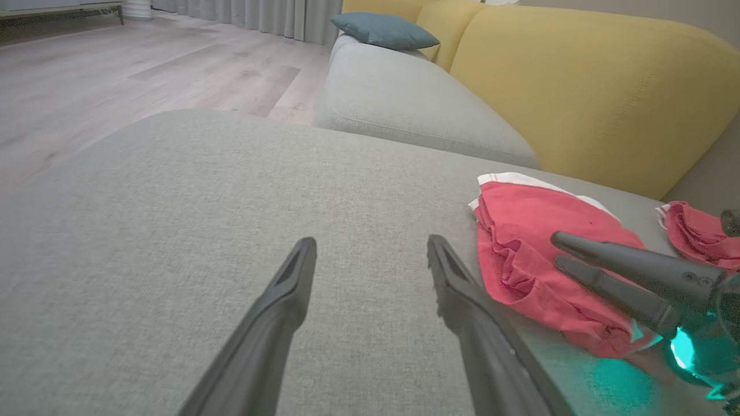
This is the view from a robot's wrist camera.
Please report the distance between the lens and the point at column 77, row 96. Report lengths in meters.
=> About 1.091 meters.
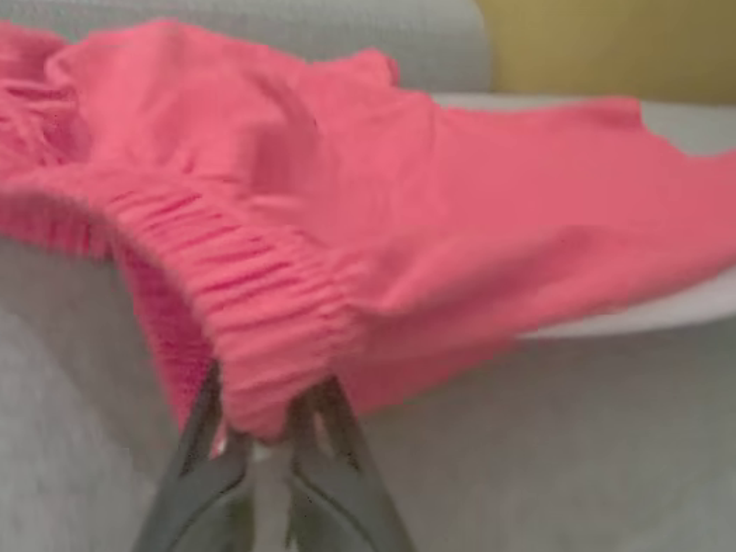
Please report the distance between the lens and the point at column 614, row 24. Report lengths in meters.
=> About 0.587 meters.
